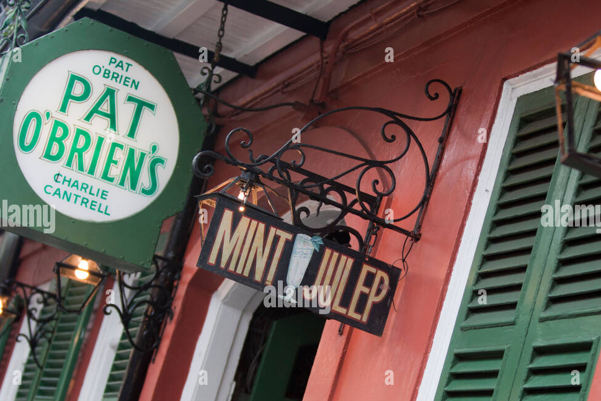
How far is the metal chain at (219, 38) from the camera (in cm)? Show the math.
Endpoints: (226, 3), (214, 66)
Real span ≈ 37.6 cm
Span in pixels = √((226 − 214)² + (66 − 3)²) = 64 px
Focal length ≈ 1090 px
Distance = focal length × real span / span in pixels = 1090 × 37.6 / 64 = 640.4 cm
